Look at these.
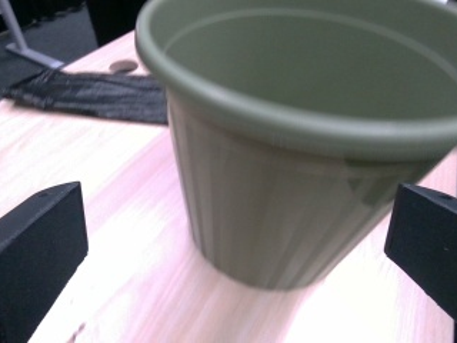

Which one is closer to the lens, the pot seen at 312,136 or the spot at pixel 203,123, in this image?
It's the pot seen at 312,136.
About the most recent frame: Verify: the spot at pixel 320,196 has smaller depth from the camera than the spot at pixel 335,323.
yes
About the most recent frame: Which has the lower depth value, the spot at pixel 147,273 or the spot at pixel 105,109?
The spot at pixel 147,273.
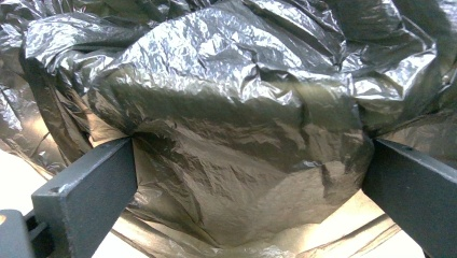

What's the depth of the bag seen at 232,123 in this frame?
About 7.0 cm from the camera.
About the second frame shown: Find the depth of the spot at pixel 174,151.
The depth is 8.4 cm.
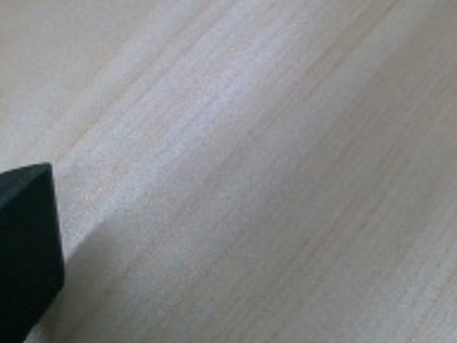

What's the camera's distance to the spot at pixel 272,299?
About 9.8 cm.
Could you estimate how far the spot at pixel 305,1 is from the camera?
I'd estimate 12.6 cm.
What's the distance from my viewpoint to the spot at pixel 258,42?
12.2 cm.
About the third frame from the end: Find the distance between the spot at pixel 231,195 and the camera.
Somewhere near 18.7 cm.
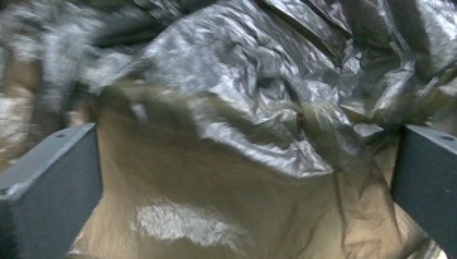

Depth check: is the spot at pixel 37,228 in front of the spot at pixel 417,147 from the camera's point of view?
yes
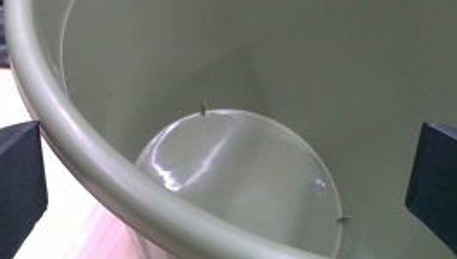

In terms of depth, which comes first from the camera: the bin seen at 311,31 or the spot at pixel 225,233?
The closer one is the spot at pixel 225,233.
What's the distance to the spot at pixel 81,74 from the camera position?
Close to 16.6 cm.
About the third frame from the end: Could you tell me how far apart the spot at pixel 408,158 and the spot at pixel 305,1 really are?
Around 4.8 cm.
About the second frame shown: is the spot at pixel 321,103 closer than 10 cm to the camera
yes
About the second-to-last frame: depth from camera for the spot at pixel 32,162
Around 6.8 cm.
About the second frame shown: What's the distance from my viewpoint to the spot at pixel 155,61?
Approximately 7.2 cm.
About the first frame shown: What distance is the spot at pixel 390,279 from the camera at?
Depth: 29.3 cm.
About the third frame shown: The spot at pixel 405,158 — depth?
Around 10.8 cm.
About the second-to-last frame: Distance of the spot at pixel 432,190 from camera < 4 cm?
no
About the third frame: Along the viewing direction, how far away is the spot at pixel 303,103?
11.4 cm.
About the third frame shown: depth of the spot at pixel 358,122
11.2 cm, roughly.
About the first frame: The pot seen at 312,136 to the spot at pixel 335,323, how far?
It's about 20.1 cm.
